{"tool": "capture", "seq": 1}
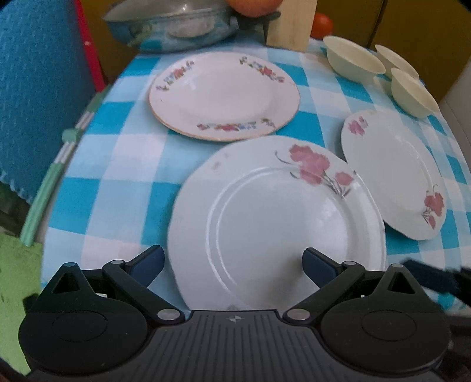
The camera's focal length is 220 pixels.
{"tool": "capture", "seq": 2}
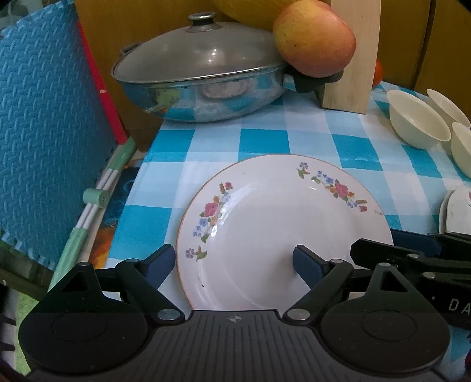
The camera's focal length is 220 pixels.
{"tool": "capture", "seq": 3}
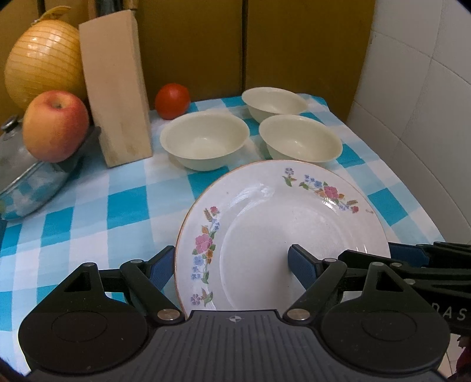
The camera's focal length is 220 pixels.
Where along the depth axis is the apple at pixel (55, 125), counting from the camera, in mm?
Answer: About 148 mm
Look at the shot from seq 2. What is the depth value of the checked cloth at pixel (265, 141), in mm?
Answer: About 235 mm
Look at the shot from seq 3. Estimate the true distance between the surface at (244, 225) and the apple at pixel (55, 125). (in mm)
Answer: About 201 mm
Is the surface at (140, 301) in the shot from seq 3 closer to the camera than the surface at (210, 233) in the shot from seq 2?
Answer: Yes
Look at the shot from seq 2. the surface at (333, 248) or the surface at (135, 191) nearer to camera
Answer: The surface at (333, 248)
